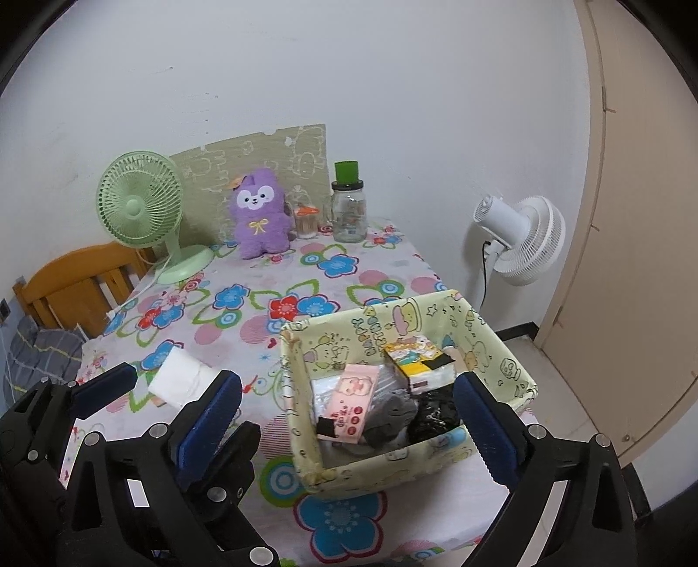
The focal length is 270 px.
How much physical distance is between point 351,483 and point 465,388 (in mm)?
98

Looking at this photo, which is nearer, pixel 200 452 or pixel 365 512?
pixel 200 452

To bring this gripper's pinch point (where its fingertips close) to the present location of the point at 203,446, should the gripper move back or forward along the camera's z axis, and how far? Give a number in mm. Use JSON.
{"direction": "back", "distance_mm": 55}

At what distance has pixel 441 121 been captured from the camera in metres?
0.604

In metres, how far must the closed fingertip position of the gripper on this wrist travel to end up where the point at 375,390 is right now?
0.147

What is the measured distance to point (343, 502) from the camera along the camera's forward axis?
7.85 inches

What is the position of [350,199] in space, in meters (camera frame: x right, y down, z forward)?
(0.008, -0.221, 0.570)

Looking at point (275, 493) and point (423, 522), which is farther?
point (275, 493)

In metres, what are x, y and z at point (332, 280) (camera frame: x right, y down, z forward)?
(-0.027, -0.035, 0.503)

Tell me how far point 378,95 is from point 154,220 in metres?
0.611

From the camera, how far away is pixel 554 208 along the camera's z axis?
1.828 feet

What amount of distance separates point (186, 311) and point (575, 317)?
1451 mm

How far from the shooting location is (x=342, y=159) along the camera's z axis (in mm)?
643

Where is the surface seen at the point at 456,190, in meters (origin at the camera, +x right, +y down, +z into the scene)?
(0.338, -0.336, 0.735)

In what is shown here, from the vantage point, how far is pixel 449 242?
842 millimetres

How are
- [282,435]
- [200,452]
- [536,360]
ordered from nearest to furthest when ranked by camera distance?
1. [200,452]
2. [282,435]
3. [536,360]

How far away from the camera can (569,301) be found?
0.946m

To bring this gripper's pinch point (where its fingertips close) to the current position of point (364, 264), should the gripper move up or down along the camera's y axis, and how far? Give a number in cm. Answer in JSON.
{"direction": "up", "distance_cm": 10.7}

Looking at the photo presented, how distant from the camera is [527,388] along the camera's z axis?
0.591ft

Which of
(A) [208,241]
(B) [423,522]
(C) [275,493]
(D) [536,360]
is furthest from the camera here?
(D) [536,360]

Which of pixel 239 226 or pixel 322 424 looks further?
pixel 239 226

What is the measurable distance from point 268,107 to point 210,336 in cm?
55.5

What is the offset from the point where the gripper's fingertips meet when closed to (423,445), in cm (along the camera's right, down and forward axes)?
(4.9, 5.9, 2.3)

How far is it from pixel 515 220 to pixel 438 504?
0.712 m

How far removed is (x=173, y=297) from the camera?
1.628 feet

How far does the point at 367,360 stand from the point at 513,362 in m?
0.161

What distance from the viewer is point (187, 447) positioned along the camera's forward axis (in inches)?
2.49
